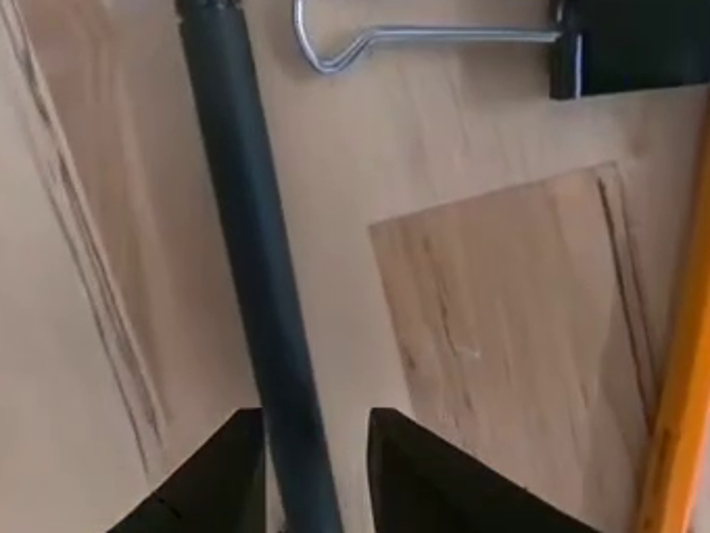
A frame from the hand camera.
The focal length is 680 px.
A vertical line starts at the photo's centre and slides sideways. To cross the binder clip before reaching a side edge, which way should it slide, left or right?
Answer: right
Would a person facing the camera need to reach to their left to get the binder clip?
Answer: yes
